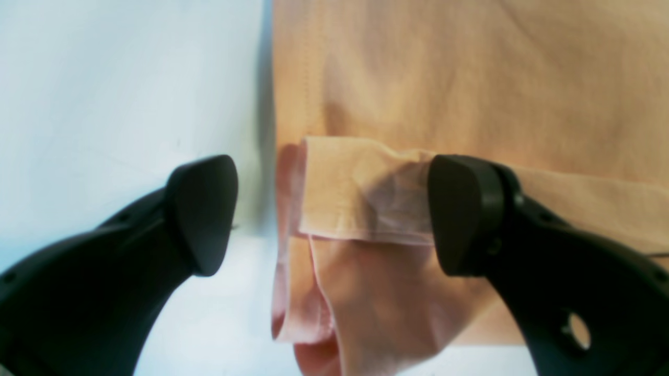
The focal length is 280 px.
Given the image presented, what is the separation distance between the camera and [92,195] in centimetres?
11.6

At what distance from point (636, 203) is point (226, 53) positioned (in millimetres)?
178

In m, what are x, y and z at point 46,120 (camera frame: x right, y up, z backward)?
(-0.120, 0.029, -0.113)

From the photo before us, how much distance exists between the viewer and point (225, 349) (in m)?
0.120

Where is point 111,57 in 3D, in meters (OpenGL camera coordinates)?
(-0.093, 0.054, -0.114)

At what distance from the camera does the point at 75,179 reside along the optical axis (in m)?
0.115

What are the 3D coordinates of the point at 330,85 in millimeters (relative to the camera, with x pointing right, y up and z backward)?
(-4, 39, -104)

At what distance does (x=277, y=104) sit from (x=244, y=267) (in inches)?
2.67

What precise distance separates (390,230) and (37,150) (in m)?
0.145

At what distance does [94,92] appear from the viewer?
0.374 ft

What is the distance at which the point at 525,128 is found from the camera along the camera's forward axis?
0.113 meters

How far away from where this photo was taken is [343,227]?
0.100m

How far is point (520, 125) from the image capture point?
11.3 cm

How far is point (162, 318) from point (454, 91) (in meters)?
0.152

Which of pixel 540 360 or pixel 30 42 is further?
pixel 30 42

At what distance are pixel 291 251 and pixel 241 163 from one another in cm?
4.4

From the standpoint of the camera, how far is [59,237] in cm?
11.6

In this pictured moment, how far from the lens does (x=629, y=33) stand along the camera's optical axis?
11.2cm

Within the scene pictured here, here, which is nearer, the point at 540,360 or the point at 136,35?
the point at 540,360

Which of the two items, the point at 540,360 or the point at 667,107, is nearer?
the point at 540,360

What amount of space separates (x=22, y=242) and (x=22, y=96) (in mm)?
60
